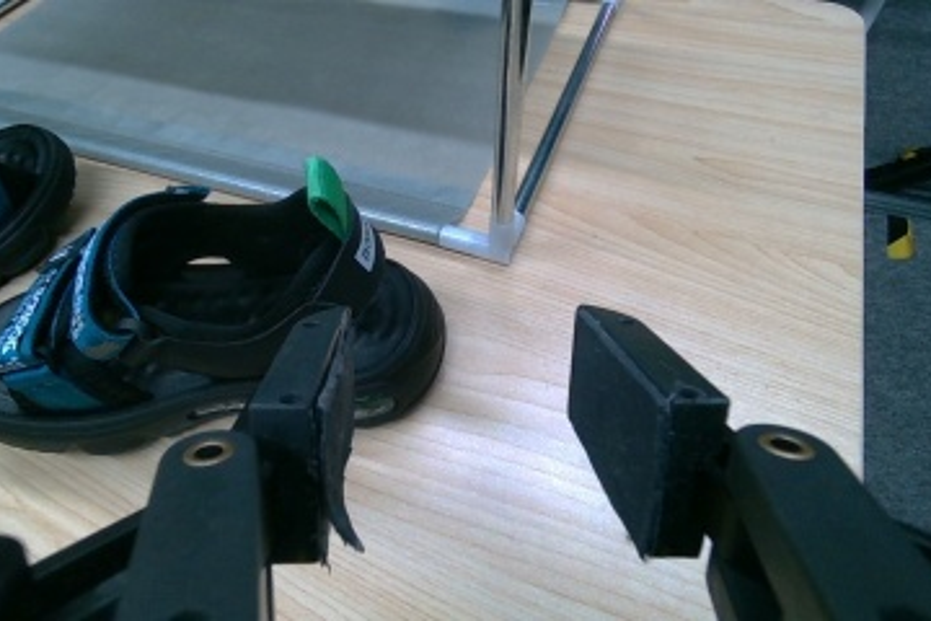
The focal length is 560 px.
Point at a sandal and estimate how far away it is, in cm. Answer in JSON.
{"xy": [122, 355], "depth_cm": 17.6}
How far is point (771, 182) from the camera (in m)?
0.29
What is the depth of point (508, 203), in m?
0.24
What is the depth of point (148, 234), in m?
0.20
